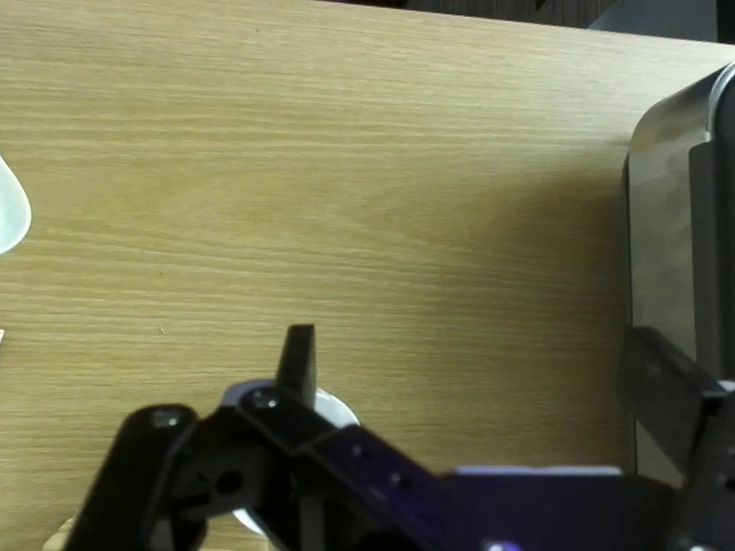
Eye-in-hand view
Of the two, point [564, 47] and point [45, 298], which one is farther back? Format: JSON -> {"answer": "point [564, 47]"}
Of the two, point [720, 125] and point [154, 100], which one is farther back? Format: JSON -> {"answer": "point [154, 100]"}
Calculate the distance from point [564, 47] to point [154, 100]. (Unit: centimeters) Round it. Format: JSON -> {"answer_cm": 28}
